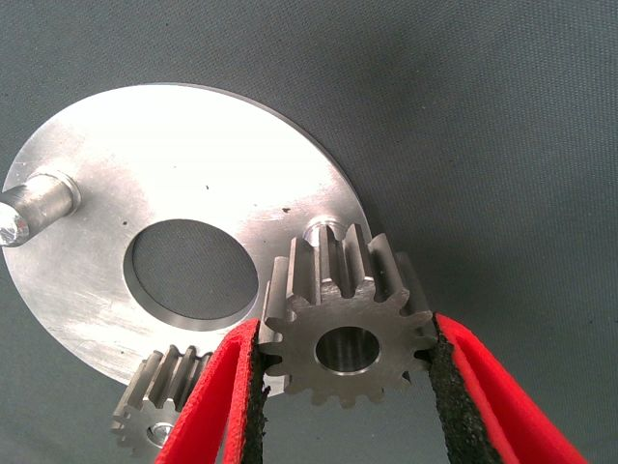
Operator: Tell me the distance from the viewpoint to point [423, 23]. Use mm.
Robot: 104 millimetres
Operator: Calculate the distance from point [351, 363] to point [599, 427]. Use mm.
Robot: 176 millimetres
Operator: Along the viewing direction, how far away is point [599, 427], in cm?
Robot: 18.4 centimetres
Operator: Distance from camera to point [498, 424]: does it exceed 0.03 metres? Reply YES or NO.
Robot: YES
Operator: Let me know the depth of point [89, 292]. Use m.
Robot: 0.141 metres
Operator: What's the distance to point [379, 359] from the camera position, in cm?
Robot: 8.7 centimetres
